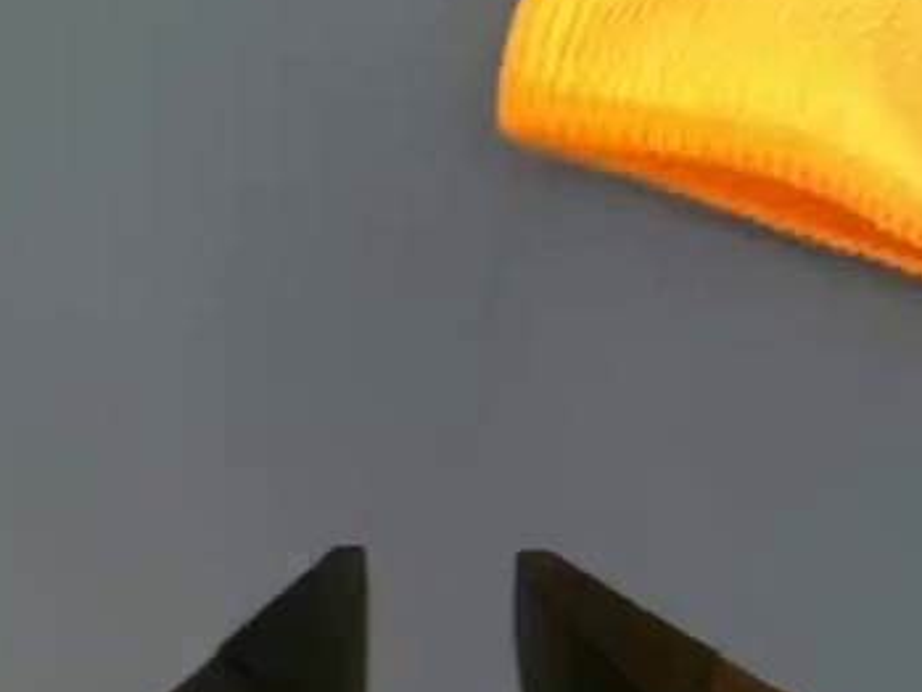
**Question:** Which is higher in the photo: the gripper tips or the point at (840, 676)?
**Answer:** The gripper tips

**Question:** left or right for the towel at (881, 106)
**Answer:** Right

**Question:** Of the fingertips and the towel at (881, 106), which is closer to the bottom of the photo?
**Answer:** The fingertips

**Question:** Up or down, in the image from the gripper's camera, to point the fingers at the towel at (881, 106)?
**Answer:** Up

